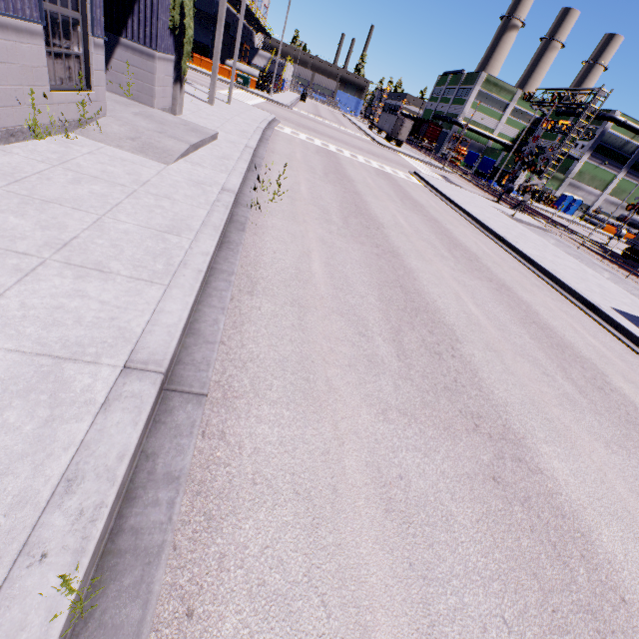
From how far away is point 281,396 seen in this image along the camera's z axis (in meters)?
3.44

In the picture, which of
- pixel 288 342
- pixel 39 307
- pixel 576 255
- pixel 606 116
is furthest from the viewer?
pixel 606 116

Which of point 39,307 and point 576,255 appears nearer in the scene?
point 39,307

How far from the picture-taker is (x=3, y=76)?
5.00 metres

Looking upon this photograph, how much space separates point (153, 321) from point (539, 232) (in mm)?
26704

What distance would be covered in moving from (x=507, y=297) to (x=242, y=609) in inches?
360

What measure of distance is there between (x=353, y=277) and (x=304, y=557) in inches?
195

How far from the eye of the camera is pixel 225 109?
17.2 m

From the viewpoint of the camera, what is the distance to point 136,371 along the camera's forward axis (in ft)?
9.04

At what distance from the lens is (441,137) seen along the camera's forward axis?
68812mm

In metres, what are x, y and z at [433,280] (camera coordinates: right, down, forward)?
(2.82, -0.97, 7.88)

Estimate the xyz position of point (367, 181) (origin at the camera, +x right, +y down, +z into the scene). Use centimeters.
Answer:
(242, -690, 1595)

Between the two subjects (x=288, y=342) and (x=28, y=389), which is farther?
(x=288, y=342)

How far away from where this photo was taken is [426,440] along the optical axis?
3639mm

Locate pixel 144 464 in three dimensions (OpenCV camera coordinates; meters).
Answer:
(-1.32, 1.09, 2.41)

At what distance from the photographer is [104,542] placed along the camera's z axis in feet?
6.51

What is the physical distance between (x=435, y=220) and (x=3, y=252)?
13.9 meters

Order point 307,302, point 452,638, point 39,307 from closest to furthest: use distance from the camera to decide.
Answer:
point 452,638
point 39,307
point 307,302

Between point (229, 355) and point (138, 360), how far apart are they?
996mm

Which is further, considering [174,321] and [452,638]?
[174,321]

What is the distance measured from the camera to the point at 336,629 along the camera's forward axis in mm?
2084

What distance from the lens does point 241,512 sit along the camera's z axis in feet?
7.99

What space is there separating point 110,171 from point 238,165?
391 cm
